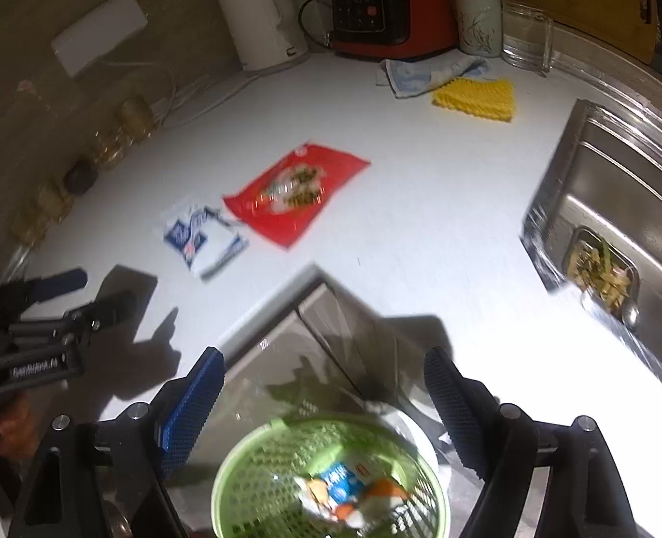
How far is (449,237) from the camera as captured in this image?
0.20 metres

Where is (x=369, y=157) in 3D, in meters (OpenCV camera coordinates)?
(0.037, -0.107, 0.272)

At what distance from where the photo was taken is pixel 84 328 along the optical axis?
11.8 centimetres

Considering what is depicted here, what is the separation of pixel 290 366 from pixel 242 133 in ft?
1.00

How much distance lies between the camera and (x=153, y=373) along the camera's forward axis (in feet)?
0.64

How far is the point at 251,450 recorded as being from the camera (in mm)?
296

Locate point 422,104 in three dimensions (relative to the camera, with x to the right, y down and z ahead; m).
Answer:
(0.114, -0.203, 0.315)

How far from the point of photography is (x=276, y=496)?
369 mm

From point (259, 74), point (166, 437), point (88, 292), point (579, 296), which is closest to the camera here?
point (166, 437)

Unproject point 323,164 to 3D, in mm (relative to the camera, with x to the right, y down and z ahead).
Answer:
(-6, -97, 267)

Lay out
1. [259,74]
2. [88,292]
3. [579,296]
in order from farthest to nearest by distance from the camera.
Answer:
[259,74] → [88,292] → [579,296]

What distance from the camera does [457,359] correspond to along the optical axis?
0.16 meters

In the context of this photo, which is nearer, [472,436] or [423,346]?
[472,436]

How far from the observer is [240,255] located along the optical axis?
0.782 ft

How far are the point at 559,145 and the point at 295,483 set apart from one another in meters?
0.64

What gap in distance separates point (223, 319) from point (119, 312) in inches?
3.07

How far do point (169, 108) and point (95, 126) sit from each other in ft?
0.59

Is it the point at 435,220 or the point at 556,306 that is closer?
the point at 556,306

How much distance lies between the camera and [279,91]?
0.43 meters

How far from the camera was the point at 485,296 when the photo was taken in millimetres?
174

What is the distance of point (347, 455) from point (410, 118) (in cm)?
51.1

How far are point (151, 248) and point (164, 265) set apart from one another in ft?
0.13

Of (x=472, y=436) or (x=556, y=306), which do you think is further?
(x=556, y=306)
